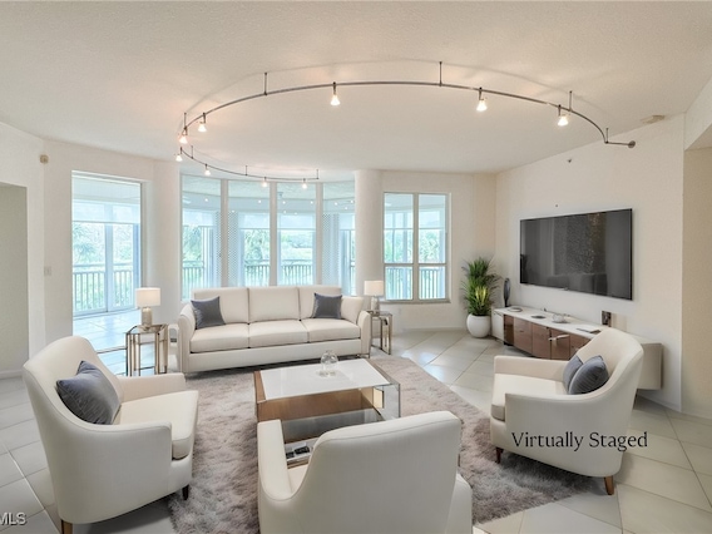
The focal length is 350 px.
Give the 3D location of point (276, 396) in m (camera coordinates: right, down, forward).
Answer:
(-0.60, 0.97, 2.59)

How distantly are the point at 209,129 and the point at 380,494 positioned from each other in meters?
3.67

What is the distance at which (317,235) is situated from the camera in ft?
21.2

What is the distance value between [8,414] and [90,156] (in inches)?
124

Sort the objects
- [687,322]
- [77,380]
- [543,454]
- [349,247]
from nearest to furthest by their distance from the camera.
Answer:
[77,380] < [543,454] < [687,322] < [349,247]

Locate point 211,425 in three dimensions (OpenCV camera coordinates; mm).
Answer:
(-1200, 1307, 2835)

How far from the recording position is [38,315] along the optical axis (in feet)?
13.0

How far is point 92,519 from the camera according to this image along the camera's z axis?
1675mm

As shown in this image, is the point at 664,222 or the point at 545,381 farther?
the point at 664,222

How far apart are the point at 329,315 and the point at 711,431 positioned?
3822mm

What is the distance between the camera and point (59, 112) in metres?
3.16

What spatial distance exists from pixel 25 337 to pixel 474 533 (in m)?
4.87

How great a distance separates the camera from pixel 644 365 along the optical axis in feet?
11.0

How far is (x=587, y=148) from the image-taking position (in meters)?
4.35

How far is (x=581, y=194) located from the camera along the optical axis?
4451 millimetres

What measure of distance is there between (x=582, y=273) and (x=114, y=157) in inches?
247

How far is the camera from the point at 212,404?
3.23m

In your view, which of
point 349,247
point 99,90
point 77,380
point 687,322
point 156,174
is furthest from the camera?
point 349,247

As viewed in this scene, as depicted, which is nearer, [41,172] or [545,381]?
[545,381]

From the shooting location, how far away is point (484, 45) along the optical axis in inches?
85.5

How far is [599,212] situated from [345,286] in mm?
4042

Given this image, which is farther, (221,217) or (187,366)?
(221,217)

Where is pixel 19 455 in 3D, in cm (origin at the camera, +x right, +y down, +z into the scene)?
(-239, 134, 238)
